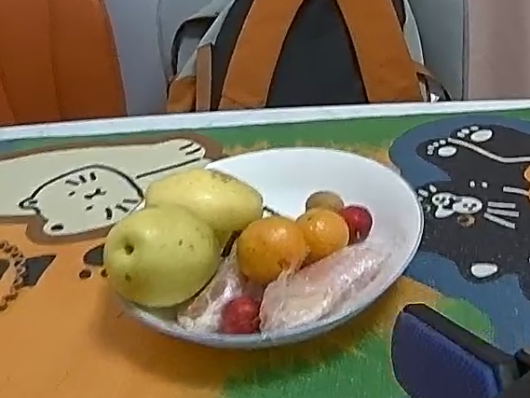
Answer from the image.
Trimming the image upward from its lower edge, which of the small red fruit at pixel (356, 216) or the plastic-wrapped packet at pixel (304, 296) is the last to be trimmed off?
Answer:
the small red fruit
Printing this photo line by line beginning at the top, would the plastic-wrapped packet at pixel (304, 296) start printing earlier than the small red fruit at pixel (356, 216)?
Answer:
no
Claim one: the small red fruit at pixel (356, 216) sits left of the orange at pixel (273, 246). Claim two: the small red fruit at pixel (356, 216) sits right of the orange at pixel (273, 246). Which claim is false, the first claim or the second claim?
Answer:
the first claim
Would the small red fruit at pixel (356, 216) get closer to the centre if the camera's view shifted right?
Answer:
yes
